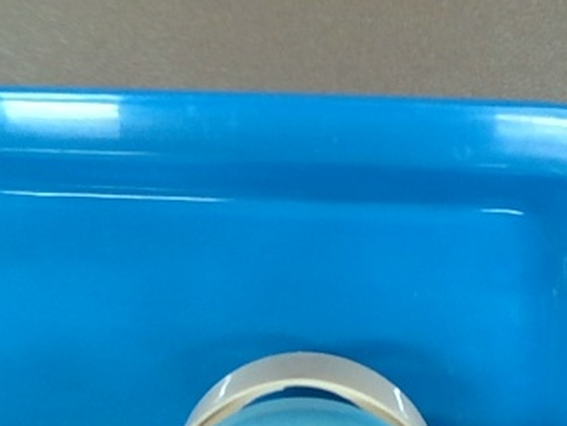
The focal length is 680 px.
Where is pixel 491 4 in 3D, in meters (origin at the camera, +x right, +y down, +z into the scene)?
(0.050, -0.050, 0.158)

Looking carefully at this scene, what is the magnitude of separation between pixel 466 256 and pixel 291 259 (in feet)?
0.144

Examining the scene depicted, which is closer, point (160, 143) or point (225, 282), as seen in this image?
point (160, 143)

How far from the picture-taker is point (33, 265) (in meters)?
0.182

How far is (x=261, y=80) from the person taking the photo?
0.555 feet

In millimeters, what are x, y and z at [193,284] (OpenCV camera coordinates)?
(-23, 18, 175)

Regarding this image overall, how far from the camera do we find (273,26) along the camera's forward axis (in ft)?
0.549

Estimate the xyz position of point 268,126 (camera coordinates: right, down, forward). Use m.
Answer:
(-0.003, -0.018, 0.139)

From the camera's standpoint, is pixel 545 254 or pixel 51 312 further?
pixel 51 312

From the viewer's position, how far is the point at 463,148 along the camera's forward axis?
0.133 meters

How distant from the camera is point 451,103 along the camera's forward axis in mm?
132

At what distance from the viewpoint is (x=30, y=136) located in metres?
0.147

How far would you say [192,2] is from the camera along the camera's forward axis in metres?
0.170

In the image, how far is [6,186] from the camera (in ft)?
0.588

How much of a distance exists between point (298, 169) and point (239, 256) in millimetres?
36

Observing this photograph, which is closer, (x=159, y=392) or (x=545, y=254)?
(x=545, y=254)

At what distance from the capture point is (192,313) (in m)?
0.176

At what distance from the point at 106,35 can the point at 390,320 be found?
101 mm

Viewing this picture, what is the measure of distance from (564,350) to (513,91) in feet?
0.212

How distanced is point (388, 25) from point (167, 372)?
0.105 meters
